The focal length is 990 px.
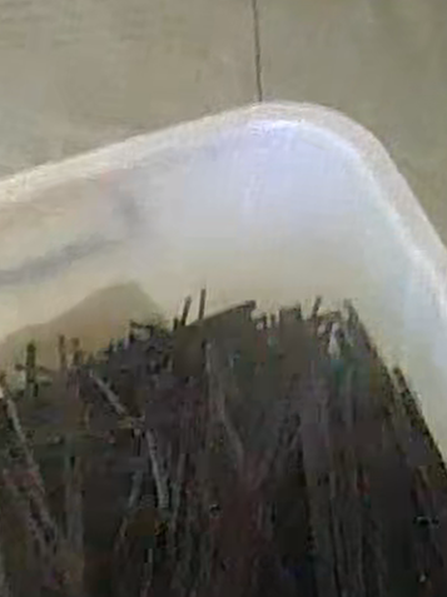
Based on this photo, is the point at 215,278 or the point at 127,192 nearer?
the point at 127,192

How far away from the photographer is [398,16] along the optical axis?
1.390 meters

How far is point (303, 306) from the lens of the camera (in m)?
0.829

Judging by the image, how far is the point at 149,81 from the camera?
1.360 meters

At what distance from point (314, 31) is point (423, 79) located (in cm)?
18.7

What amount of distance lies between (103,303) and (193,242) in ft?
0.356

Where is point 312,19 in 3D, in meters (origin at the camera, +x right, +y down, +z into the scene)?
(0.133, -0.418, 1.459)

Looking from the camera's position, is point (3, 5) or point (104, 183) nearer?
point (104, 183)

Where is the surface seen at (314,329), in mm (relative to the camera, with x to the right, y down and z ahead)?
(77, 26, 830)

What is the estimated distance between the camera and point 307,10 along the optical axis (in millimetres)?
1457

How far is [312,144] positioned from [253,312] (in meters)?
0.188

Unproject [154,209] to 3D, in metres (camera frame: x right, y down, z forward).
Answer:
(-0.050, -0.065, 0.729)

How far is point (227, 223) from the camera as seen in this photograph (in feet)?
2.399

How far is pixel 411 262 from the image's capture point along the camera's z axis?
678 mm

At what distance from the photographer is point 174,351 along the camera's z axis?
32.93 inches

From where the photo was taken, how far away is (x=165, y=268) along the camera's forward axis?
784mm

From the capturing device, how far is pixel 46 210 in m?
0.717

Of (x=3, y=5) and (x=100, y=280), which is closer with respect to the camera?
(x=100, y=280)

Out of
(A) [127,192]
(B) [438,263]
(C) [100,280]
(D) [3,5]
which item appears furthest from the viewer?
(D) [3,5]

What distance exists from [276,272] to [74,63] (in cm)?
73.3

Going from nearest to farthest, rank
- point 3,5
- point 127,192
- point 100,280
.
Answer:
1. point 127,192
2. point 100,280
3. point 3,5

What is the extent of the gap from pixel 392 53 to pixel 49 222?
2.718ft

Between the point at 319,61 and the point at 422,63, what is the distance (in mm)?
160
